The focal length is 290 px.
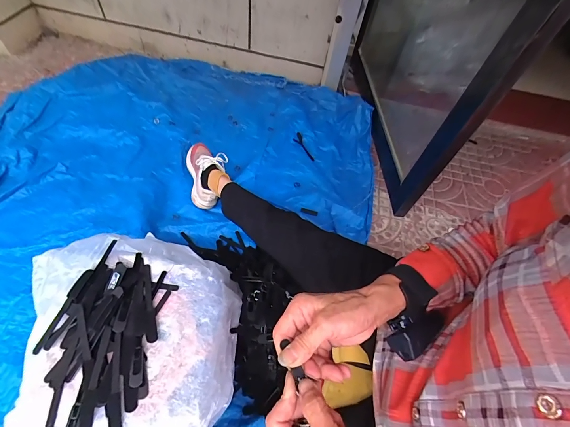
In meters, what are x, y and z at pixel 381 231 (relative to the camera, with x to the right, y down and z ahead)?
(0.324, 0.061, 0.959)

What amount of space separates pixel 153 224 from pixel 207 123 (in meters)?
0.49

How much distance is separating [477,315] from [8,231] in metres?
1.13

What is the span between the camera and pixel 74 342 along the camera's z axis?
46.5cm

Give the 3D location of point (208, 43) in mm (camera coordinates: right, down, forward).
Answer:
(-344, -764, 1280)

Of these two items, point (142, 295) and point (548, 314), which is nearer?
point (548, 314)

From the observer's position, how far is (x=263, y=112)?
1.22 meters

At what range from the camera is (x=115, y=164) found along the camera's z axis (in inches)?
39.35

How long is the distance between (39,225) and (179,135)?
0.52 m

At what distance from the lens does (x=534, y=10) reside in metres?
0.48

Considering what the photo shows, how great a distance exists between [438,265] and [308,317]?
0.16 meters

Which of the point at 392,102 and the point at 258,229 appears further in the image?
the point at 392,102

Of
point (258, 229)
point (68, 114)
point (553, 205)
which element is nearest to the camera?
point (553, 205)

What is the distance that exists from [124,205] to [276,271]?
0.56m

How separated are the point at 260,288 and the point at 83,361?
0.33 metres

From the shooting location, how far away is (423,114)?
4.251ft

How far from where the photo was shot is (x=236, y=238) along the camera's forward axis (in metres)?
0.88

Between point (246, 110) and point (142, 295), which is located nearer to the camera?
point (142, 295)

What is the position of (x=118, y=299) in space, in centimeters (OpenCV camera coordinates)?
(-28.5, 14.8, 48.6)

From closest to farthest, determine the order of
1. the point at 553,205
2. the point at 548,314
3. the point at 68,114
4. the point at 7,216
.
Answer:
1. the point at 548,314
2. the point at 553,205
3. the point at 7,216
4. the point at 68,114

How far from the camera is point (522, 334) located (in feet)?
0.66

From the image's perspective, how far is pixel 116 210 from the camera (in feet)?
2.92

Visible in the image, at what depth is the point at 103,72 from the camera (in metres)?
1.15
